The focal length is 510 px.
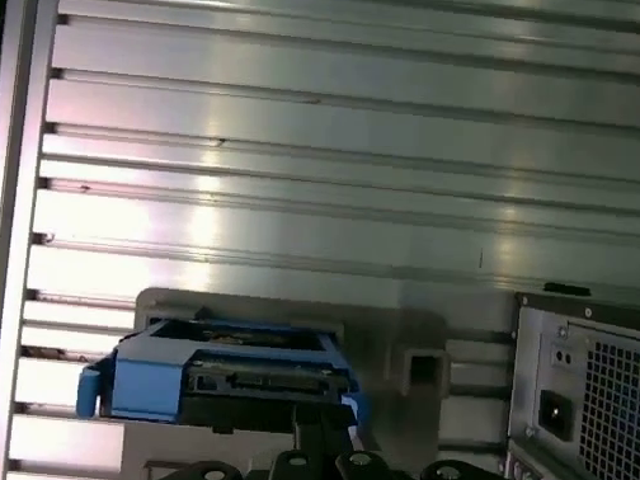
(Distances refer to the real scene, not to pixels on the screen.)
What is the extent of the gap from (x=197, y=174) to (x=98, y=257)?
9.2cm

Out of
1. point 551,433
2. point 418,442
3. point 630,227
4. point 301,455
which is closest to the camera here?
point 301,455

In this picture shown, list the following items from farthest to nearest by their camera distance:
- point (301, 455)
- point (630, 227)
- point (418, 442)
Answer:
point (630, 227), point (418, 442), point (301, 455)

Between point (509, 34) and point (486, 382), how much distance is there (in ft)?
0.840

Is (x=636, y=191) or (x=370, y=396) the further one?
(x=636, y=191)

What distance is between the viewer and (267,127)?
36.3cm

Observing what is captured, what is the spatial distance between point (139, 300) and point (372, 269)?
0.167 m

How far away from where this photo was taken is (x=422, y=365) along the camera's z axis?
334 mm

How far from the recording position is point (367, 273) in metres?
0.366

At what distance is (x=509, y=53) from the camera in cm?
37.8

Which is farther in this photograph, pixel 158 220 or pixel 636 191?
pixel 636 191

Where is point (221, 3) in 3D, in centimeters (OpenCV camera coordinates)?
(-7.2, -17.4, 36.2)

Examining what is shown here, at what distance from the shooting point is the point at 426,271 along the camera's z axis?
0.369 metres

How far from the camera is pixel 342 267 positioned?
36.5 centimetres

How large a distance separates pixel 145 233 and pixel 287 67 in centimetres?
15.8

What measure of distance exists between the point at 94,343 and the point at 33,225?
0.313 ft

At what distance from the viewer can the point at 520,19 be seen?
380mm

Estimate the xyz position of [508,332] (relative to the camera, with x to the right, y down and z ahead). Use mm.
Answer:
(136, 66, 373)

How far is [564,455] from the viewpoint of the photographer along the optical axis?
31.6cm

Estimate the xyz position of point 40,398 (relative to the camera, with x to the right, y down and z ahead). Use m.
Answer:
(-0.198, 0.112, 0.343)

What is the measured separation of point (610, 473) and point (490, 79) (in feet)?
0.863

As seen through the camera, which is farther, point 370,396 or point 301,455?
point 370,396

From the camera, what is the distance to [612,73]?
38.5cm
